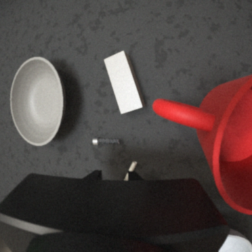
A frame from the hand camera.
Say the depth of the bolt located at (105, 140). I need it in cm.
Approximately 16.7cm.
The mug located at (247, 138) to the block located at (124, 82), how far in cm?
About 13.2cm.
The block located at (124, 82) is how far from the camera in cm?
Approximately 14.2cm.
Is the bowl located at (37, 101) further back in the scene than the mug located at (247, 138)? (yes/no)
yes
